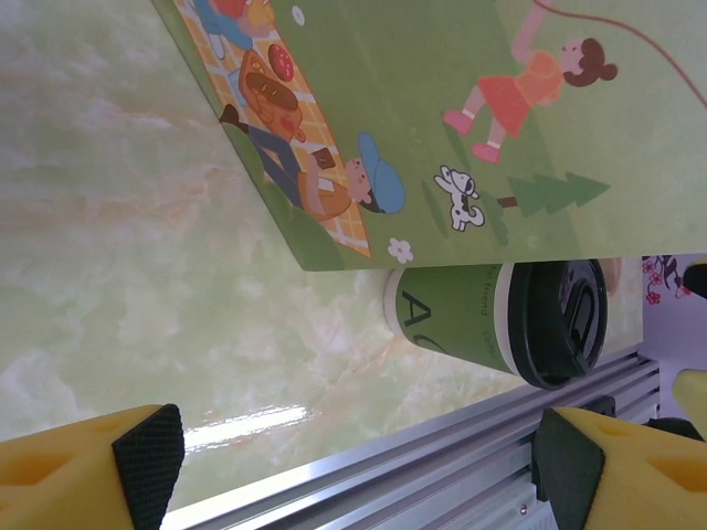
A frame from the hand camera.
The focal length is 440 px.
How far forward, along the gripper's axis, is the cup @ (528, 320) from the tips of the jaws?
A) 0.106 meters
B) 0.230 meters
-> A) 0.106 meters
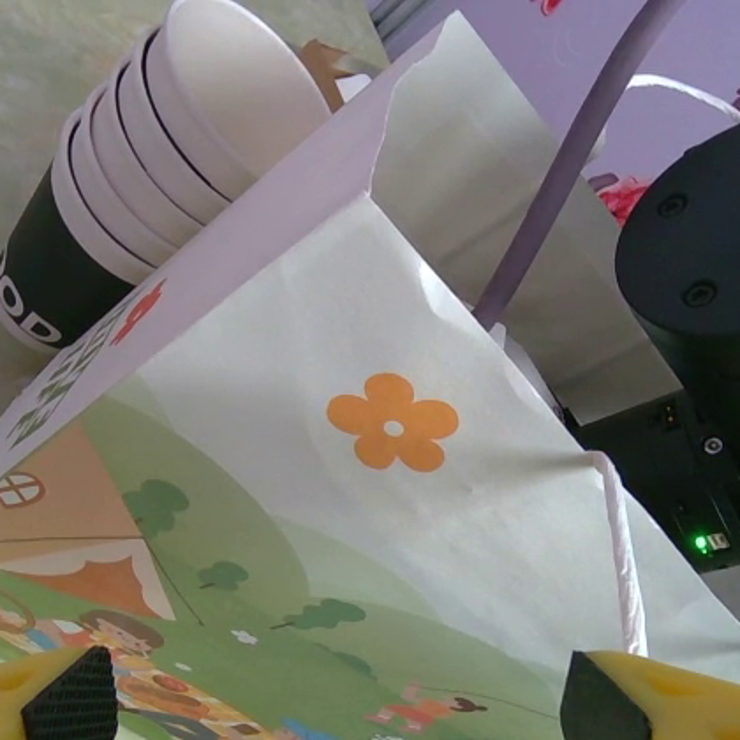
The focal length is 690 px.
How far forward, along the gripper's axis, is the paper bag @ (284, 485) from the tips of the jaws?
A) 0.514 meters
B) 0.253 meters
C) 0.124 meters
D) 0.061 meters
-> D) 0.061 meters
